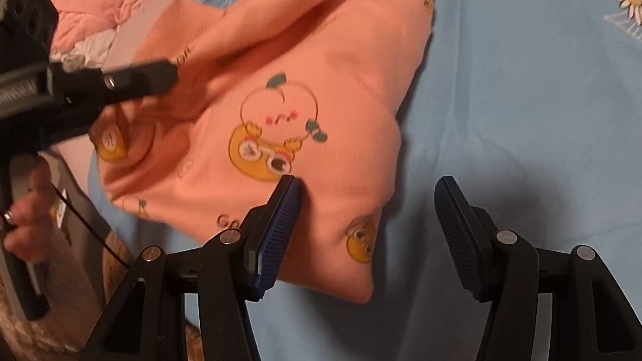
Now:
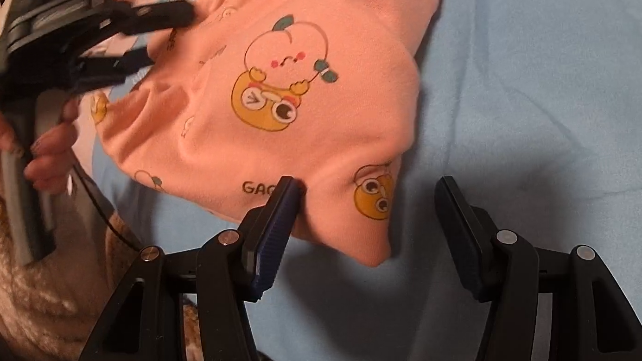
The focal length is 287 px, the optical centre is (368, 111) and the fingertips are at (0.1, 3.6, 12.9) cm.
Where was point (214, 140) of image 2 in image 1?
[211, 183]
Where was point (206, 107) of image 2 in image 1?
[204, 153]
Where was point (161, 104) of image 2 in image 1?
[160, 148]
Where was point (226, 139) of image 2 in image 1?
[223, 183]
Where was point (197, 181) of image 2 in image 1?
[194, 218]
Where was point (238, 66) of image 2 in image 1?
[235, 118]
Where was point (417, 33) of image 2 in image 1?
[401, 90]
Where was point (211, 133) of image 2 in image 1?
[208, 176]
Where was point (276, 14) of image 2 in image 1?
[270, 70]
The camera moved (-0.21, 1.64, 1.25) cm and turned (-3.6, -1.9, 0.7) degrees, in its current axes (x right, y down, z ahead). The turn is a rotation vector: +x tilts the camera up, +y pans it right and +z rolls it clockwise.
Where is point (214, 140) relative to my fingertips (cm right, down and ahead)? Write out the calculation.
Match in image 1: (211, 183)
Lens distortion: too large to triangulate
Depth ≈ 11.2 cm
Right of the camera ≈ -6.7 cm
Down from the camera ≈ 1.3 cm
Offset = (right, down, depth) - fingertips = (-6.7, 1.3, 11.2) - (0.1, 3.6, 12.9) = (-6.8, -2.3, -1.7) cm
Between the fingers? no
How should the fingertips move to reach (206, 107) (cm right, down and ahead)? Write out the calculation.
Match in image 1: (204, 153)
Lens distortion: too large to triangulate
Depth ≈ 11.2 cm
Right of the camera ≈ -7.1 cm
Down from the camera ≈ -0.1 cm
Offset = (right, down, depth) - fingertips = (-7.1, -0.1, 11.2) - (0.1, 3.6, 12.9) = (-7.2, -3.7, -1.7) cm
Between the fingers? no
